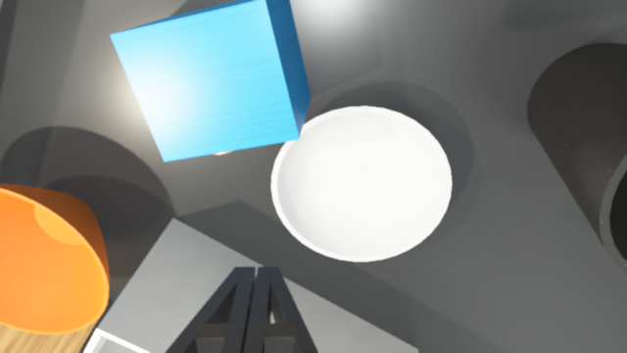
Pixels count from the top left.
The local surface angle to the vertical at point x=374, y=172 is 90 deg.
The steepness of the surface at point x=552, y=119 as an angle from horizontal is 83 deg.
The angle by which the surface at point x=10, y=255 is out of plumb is 37 deg.
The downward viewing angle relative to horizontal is 61 deg.
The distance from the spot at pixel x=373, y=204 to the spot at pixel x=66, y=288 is 211 millimetres.
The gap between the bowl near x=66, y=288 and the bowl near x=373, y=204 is 100 millimetres.
